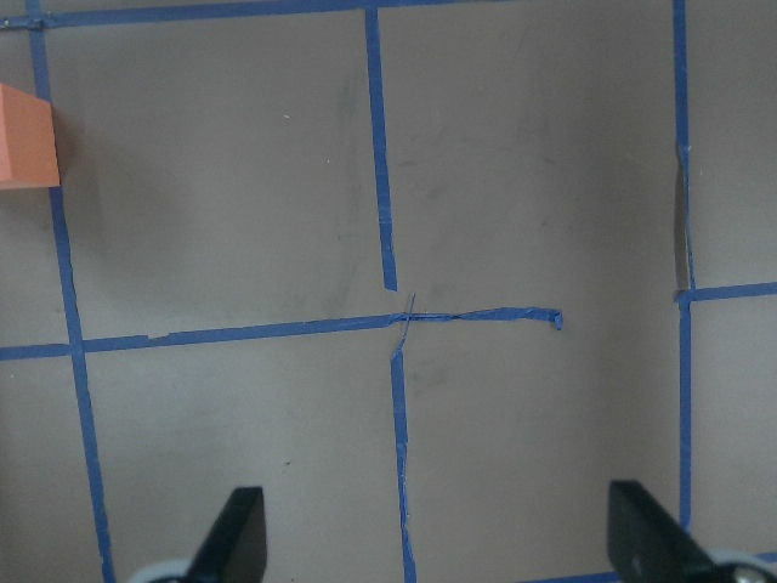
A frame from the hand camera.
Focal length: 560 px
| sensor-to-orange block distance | 38.0 centimetres |
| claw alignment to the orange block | left by 26.0 centimetres; up by 12.8 centimetres |
